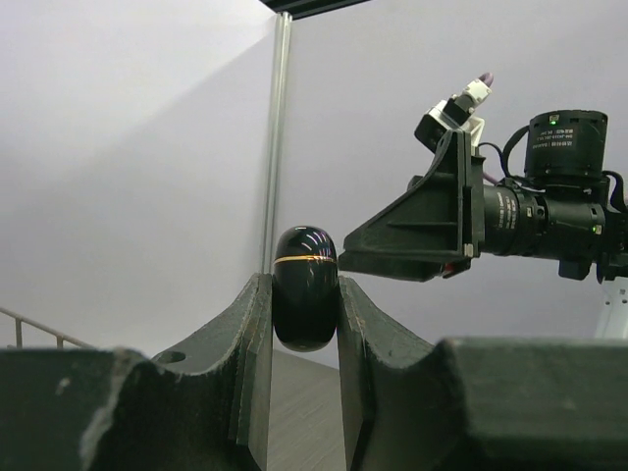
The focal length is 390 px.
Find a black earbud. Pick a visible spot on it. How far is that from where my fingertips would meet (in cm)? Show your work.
Where the fingertips would meet: at (306, 285), depth ≈ 14.9 cm
Black earbud: at (306, 291), depth ≈ 13.0 cm
Forward = object depth − fingertip depth = 13.0 − 14.9 = -1.9 cm
Right of the fingertips ≈ 0.1 cm
Down from the fingertips ≈ 0.0 cm
Straight-line distance = √(forward² + right² + down²) = √((-1.9)² + 0.1² + 0.0²) = 1.9 cm
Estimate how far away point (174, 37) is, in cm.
82.1
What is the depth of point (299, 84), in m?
1.077
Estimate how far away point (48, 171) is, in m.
0.654
